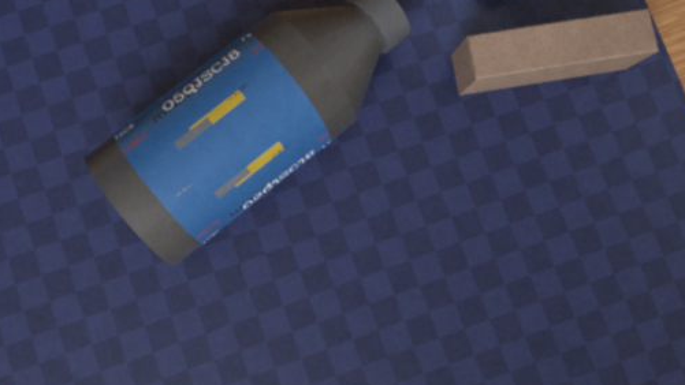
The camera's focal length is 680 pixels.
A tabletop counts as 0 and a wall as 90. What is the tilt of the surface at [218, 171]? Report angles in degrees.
28°.
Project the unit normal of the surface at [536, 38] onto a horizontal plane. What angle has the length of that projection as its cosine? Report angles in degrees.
90°.
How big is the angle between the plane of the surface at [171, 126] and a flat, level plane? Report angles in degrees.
22°.
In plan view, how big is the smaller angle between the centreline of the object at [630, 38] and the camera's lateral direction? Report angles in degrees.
10°.
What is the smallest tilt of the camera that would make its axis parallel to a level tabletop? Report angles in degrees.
84°.
